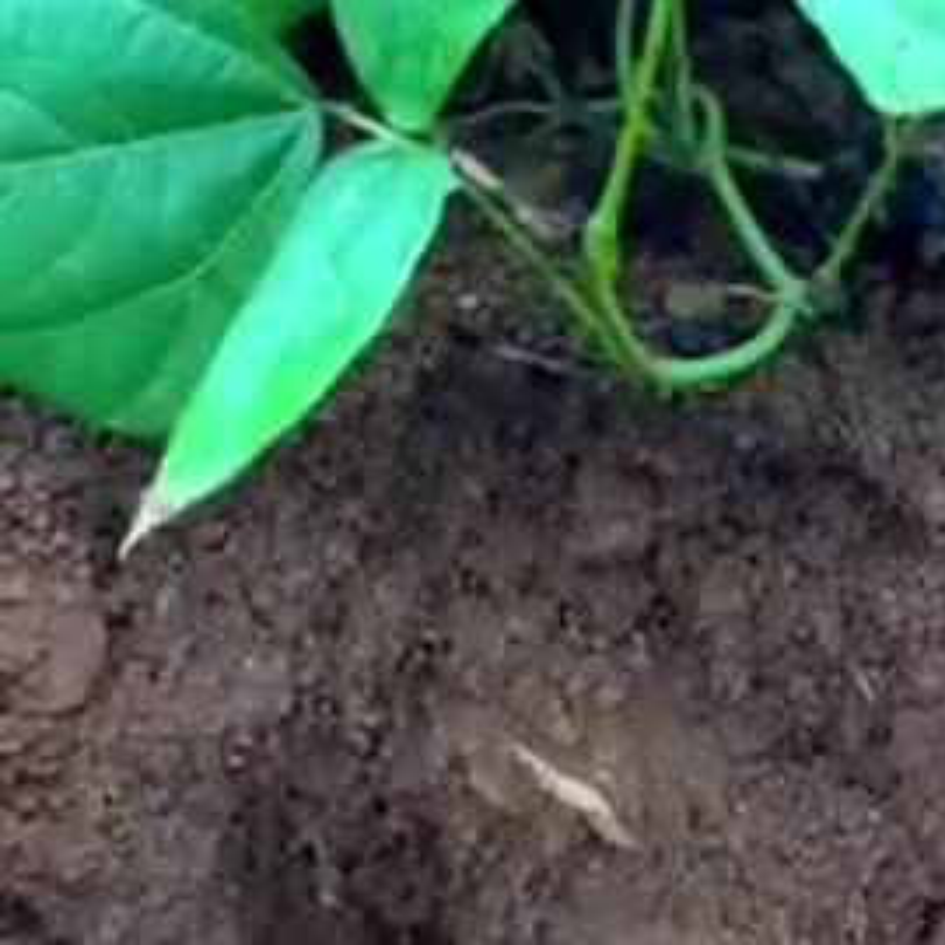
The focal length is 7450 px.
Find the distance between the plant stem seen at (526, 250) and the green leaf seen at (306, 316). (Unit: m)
About 0.081 meters
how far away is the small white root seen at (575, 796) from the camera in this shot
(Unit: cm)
About 103.6 centimeters
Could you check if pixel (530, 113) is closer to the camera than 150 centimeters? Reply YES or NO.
YES
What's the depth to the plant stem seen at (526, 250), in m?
About 1.028 meters
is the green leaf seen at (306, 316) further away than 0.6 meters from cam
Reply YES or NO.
YES
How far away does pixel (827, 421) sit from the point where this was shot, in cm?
About 106.0 centimeters
